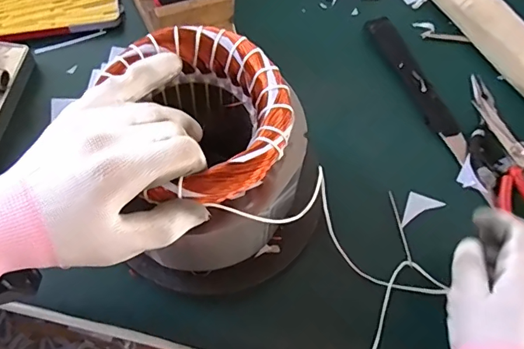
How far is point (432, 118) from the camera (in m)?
0.449
